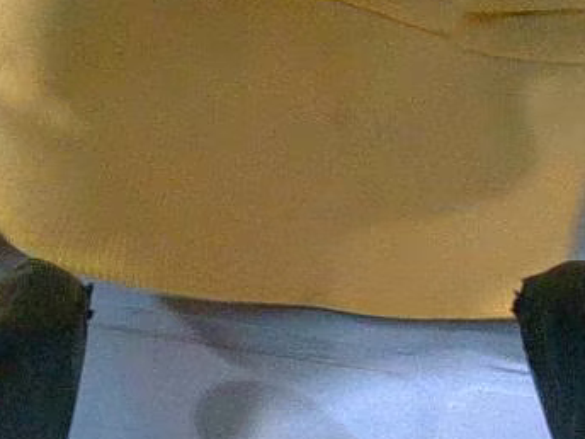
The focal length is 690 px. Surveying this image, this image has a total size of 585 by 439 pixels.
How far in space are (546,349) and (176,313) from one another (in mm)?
68

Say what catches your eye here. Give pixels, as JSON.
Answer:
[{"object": "shirt", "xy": [279, 84]}]

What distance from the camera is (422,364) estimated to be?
0.146 m

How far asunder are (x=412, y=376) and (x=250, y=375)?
0.114 ft

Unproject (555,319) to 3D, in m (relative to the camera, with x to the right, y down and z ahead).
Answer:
(0.035, 0.013, 0.093)

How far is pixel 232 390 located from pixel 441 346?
0.156ft

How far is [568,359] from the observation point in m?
0.091

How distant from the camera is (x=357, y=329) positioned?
14.5cm

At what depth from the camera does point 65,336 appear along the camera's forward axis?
0.085m

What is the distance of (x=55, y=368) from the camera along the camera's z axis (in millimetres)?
79

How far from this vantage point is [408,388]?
142mm

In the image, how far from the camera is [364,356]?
0.144 metres

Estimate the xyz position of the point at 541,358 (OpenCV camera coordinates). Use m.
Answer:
(0.037, 0.021, 0.104)

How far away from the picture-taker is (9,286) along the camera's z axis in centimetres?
9.1
